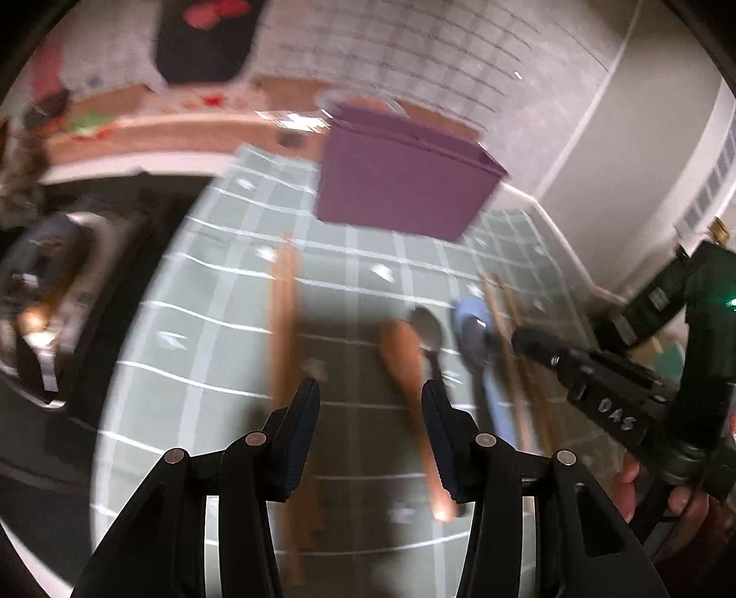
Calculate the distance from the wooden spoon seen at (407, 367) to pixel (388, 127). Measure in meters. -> They're about 0.245 m apart.
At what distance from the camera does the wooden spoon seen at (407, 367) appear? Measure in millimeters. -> Its depth is about 194 mm.
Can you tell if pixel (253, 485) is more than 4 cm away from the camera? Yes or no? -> Yes.
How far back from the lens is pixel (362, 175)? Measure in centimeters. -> Somewhere near 23.4 cm.
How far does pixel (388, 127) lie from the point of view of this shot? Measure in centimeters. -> Roughly 25.7 cm from the viewpoint.
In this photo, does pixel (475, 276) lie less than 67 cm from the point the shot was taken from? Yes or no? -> Yes.
